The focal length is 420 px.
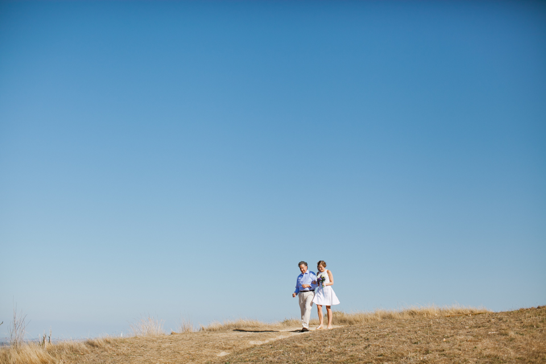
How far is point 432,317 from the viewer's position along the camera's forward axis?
13.2 m

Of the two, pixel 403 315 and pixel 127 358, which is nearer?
pixel 127 358

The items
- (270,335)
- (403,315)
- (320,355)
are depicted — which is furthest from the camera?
(403,315)

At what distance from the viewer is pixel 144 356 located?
39.8ft

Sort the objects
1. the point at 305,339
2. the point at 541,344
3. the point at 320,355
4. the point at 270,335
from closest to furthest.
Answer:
1. the point at 541,344
2. the point at 320,355
3. the point at 305,339
4. the point at 270,335

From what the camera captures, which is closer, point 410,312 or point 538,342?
point 538,342

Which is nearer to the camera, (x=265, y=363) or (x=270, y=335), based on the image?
(x=265, y=363)

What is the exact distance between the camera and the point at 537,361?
7.46 metres

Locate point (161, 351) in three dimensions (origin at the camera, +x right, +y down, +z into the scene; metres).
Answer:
(-3.33, 5.04, 12.60)

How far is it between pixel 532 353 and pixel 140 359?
9622mm

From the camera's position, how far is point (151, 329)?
55.1 ft

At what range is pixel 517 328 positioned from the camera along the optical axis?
31.9ft

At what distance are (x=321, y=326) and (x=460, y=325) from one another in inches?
189

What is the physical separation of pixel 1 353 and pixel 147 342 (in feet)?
14.4

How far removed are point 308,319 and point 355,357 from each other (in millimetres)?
5237

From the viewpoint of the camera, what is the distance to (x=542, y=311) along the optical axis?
37.5 feet

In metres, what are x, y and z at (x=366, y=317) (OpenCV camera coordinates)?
(3.90, 5.63, 17.61)

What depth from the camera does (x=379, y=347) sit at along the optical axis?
31.5 feet

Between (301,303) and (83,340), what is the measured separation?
314 inches

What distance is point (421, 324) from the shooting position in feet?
38.5

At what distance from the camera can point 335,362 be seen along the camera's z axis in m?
9.04

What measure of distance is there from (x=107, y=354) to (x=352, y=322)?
31.1 feet

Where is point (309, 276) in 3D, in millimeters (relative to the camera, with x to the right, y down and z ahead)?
(1203, 3155, 14086)
